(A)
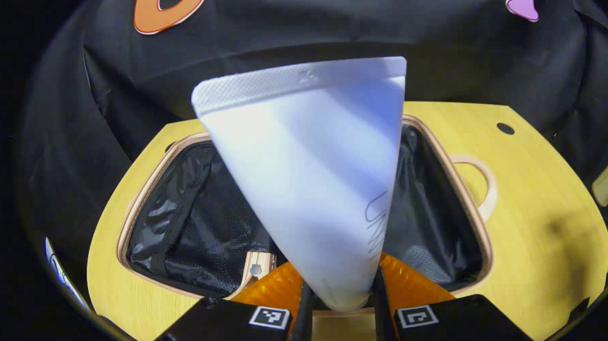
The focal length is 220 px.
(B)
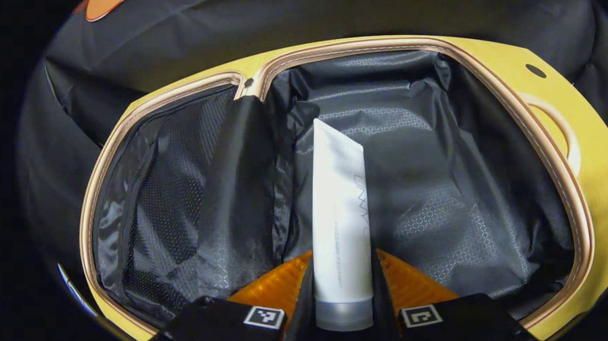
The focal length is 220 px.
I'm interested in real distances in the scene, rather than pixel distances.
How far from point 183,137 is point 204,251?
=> 0.161 metres
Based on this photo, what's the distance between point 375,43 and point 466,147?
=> 0.152 metres
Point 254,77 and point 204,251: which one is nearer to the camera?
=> point 204,251
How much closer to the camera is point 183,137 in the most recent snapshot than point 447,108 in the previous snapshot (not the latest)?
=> 0.203 metres
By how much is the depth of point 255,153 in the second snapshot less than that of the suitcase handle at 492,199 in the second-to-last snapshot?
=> 0.075 metres
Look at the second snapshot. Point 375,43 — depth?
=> 0.177 metres
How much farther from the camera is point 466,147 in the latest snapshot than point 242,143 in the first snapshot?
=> 0.100 metres
